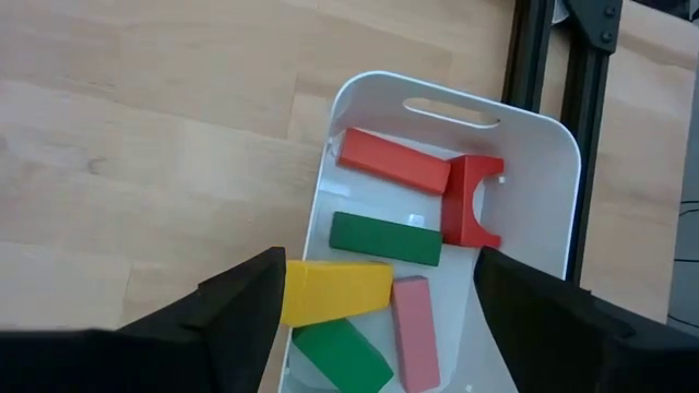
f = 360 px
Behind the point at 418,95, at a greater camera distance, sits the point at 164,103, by 41 millimetres.
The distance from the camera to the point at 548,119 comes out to 188 millimetres.
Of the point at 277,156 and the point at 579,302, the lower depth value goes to the point at 579,302.
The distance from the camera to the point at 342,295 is 192 millimetres.
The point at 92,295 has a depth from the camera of 214 millimetres.
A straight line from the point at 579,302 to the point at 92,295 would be 253 millimetres long.
